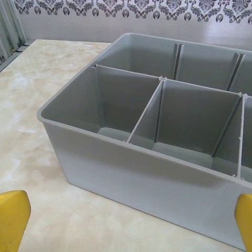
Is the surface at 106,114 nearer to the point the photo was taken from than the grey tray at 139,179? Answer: Nope.
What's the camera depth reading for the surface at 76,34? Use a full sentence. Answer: The distance between the lens and the surface at 76,34 is 0.441 meters.
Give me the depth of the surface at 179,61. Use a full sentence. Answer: Along the camera's viewing axis, the surface at 179,61 is 0.220 meters out.
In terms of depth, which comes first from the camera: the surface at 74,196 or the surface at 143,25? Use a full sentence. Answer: Out of the surface at 74,196 and the surface at 143,25, closest to the camera is the surface at 74,196.
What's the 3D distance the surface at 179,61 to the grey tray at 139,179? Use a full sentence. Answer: In the real scene, the surface at 179,61 and the grey tray at 139,179 are separated by 0.143 meters, point to point.
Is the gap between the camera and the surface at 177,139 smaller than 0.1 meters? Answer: Nope.
